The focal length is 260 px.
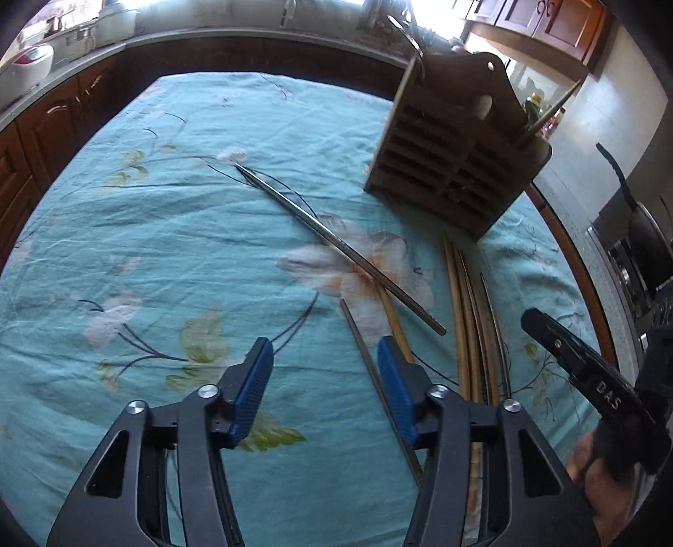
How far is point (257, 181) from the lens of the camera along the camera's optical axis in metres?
0.207

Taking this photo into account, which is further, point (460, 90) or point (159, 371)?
point (460, 90)

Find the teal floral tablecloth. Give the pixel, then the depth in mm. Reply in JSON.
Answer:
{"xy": [168, 253], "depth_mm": 151}

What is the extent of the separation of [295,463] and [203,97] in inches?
17.41

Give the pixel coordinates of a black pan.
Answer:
[644, 236]

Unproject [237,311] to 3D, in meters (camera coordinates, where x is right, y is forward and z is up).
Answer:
(-0.050, 0.144, -0.021)

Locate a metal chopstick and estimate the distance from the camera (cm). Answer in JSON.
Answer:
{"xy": [338, 245], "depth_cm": 18.8}

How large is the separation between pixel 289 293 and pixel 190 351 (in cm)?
6.9

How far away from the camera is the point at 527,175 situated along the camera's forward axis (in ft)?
0.558

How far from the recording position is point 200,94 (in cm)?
29.6

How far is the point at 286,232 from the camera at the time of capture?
0.185 meters

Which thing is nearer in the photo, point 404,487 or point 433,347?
point 404,487

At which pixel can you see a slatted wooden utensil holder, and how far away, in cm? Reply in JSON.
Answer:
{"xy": [450, 164], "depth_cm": 19.4}

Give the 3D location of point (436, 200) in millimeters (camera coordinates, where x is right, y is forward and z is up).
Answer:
(109, 228, 73)

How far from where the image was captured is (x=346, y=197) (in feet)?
0.738

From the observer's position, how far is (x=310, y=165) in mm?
239

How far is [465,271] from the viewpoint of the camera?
21.2cm

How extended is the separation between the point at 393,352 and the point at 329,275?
83 millimetres

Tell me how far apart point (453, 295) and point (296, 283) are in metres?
0.126

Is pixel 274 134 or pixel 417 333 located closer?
pixel 417 333

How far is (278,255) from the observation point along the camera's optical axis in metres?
0.173
